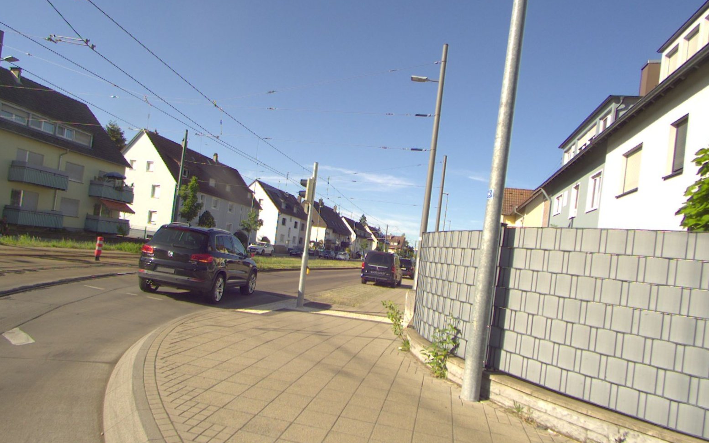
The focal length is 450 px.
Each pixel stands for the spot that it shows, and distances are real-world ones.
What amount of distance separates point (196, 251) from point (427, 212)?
1083 centimetres

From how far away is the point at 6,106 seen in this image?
29712mm

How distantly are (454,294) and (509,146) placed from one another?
1.79 metres

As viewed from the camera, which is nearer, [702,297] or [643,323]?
[702,297]

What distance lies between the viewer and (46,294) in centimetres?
814

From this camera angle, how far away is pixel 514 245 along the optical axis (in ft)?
15.2

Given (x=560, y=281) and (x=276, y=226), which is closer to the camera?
(x=560, y=281)

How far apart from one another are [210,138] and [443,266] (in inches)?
663

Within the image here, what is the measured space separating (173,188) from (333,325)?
146 ft

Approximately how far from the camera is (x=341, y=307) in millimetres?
12699

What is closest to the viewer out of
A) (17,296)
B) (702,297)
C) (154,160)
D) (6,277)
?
(702,297)

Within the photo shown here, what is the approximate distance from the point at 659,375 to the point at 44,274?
12.1 m

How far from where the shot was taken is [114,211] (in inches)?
1464

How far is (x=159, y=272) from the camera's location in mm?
9074

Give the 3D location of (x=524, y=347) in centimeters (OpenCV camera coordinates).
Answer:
(162, 116, 434)

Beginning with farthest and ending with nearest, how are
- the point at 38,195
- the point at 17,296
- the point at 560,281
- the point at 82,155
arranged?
1. the point at 82,155
2. the point at 38,195
3. the point at 17,296
4. the point at 560,281

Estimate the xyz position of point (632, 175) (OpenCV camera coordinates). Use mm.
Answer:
(8932, -1404, 15125)

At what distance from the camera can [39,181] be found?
30.7m

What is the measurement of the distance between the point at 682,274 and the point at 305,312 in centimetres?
828

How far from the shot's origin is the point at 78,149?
35239 millimetres

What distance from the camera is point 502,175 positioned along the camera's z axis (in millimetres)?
4594

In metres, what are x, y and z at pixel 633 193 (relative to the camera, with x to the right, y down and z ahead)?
(8.53, -0.80, 14.36)

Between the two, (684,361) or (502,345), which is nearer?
(684,361)
